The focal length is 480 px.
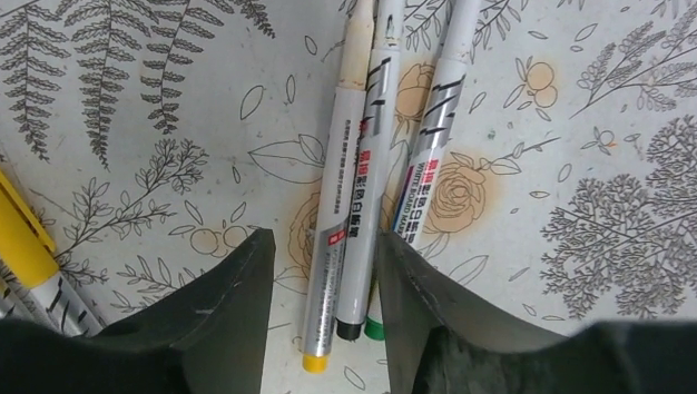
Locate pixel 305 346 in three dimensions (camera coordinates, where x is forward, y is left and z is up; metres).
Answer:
(0.170, 0.015, -0.053)

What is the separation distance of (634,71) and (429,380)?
0.509 ft

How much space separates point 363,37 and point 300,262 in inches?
3.11

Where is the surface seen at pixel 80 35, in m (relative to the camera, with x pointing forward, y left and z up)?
(0.138, 0.080, 0.048)

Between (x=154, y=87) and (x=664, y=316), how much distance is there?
219 mm

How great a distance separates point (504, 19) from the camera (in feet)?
0.532

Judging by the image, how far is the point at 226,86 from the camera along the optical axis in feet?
0.493

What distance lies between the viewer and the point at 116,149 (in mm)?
149

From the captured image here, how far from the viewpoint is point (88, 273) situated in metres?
0.157

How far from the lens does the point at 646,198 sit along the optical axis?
0.191 metres

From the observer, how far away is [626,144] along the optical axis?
18.3cm

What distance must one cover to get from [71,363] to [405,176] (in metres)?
0.139

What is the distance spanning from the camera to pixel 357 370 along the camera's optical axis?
0.186 meters

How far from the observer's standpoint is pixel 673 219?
0.642 ft

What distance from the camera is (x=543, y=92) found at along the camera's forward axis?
0.562ft

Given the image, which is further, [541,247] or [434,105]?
[541,247]

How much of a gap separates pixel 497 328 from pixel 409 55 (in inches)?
4.19

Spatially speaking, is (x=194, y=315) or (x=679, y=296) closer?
(x=194, y=315)

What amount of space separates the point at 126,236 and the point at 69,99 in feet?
0.153

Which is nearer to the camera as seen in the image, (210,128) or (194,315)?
(194,315)

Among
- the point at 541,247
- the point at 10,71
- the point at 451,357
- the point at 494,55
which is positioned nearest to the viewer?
the point at 451,357

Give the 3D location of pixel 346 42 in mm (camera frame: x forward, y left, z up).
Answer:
(151, 1, 49)

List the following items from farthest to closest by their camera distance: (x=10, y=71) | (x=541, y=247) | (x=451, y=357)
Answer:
1. (x=541, y=247)
2. (x=10, y=71)
3. (x=451, y=357)
